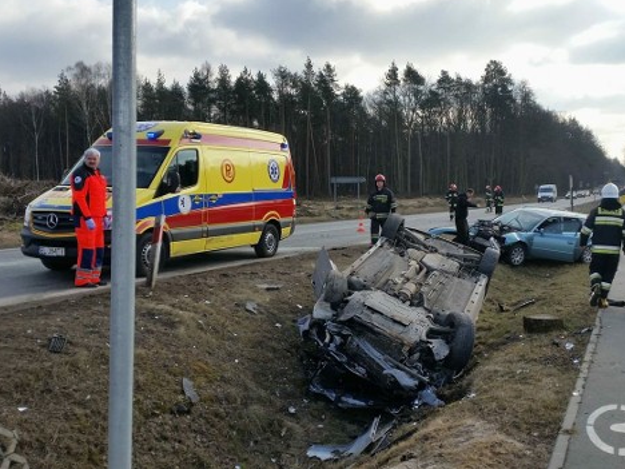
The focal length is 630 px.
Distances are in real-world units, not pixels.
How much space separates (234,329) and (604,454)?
16.7ft

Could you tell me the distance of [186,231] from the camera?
1028 centimetres

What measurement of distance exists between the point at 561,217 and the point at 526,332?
8.89 metres

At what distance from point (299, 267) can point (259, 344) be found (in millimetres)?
3934

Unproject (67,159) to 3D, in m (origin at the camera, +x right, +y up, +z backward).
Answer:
(-23.92, 7.33, -63.88)

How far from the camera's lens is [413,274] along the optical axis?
9.13 m

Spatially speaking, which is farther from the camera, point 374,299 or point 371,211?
point 371,211

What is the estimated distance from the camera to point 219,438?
6372mm

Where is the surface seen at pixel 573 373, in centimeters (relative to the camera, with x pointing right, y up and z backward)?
(274, -146, -651)

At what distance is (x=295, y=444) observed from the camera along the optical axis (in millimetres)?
6756

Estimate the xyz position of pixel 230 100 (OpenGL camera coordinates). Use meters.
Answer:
(-7.01, 11.47, -55.06)

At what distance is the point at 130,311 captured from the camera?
2.26m

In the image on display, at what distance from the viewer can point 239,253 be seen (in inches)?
545

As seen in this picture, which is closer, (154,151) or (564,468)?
(564,468)

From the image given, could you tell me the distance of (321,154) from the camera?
204ft

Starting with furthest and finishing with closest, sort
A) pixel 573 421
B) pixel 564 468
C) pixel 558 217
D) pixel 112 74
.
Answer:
pixel 558 217, pixel 573 421, pixel 564 468, pixel 112 74

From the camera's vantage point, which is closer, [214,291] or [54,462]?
[54,462]

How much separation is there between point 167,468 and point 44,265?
5.58 m

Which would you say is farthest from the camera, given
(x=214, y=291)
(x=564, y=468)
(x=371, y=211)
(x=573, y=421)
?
(x=371, y=211)

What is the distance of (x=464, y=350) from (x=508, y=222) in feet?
34.1

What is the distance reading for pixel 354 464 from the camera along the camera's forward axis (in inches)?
232

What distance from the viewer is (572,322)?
879 cm

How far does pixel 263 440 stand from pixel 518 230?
11.7m
